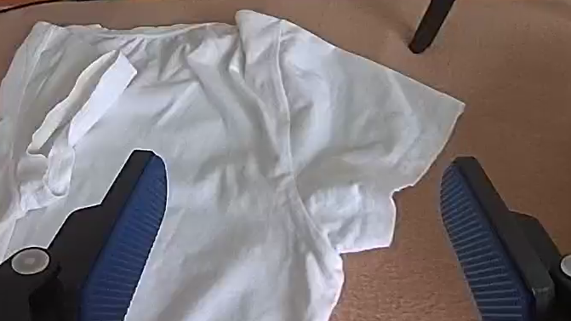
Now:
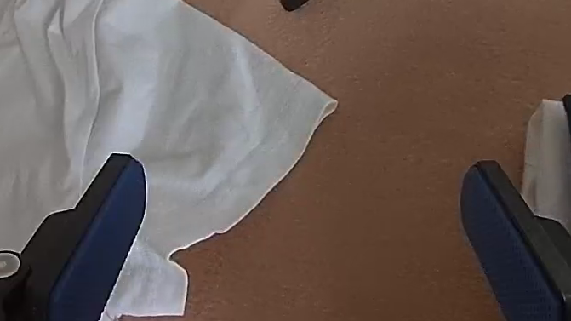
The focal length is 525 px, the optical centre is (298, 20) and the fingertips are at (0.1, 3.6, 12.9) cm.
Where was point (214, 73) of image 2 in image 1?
[377, 93]
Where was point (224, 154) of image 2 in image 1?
[399, 141]
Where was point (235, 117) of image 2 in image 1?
[401, 118]
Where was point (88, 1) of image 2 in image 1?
[266, 45]
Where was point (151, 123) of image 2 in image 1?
[334, 128]
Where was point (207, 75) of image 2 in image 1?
[372, 94]
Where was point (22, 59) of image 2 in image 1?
[202, 91]
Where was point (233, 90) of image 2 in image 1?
[395, 102]
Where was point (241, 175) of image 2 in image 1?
[413, 153]
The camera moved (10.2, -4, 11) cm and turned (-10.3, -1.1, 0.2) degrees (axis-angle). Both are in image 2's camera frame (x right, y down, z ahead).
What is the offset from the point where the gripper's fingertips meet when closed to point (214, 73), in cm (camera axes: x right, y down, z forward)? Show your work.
In image 1: (377, 93)
Lens distortion: small
With the camera's turn undone = (377, 93) rotated by (10.3, 1.1, -0.2) degrees = (387, -2)
Shift in x = 387 - 214 = 173 px
Pixels from centre = 387 - 298 = 89 px
Depth = (focal length * move right - pixels from centre * move ahead) / shift = (525 * 10.2 - 89 * 11) / 173 = (5355 - 979) / 173 = 4376 / 173 = 25.3 cm
Right of the camera = (x - centre x) * depth / focal length = (214 - 298) * 25.3 / 525 = -4.0 cm
Down from the camera = (y - centre y) * depth / focal length = (73 - 20) * 25.3 / 525 = 2.6 cm
From the fingertips = (right, down, depth) - fingertips = (-4.0, 2.6, 25.3) - (0.1, 3.6, 12.9) = (-4.1, -1.0, 12.4) cm
Between the fingers? no
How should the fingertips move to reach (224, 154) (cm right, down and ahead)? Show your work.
In image 1: (399, 141)
Lens distortion: small
With the camera's turn undone = (399, 141) rotated by (10.3, 1.1, -0.2) degrees = (407, 44)
Shift in x = 407 - 224 = 183 px
Pixels from centre = 407 - 298 = 109 px
Depth = (focal length * move right - pixels from centre * move ahead) / shift = (525 * 10.2 - 109 * 11) / 183 = (5355 - 1199) / 183 = 4156 / 183 = 22.7 cm
Right of the camera: about -3.3 cm
Down from the camera: about 6.0 cm
From the fingertips = (right, down, depth) - fingertips = (-3.3, 6.0, 22.7) - (0.1, 3.6, 12.9) = (-3.4, 2.4, 9.8) cm
Between the fingers? no
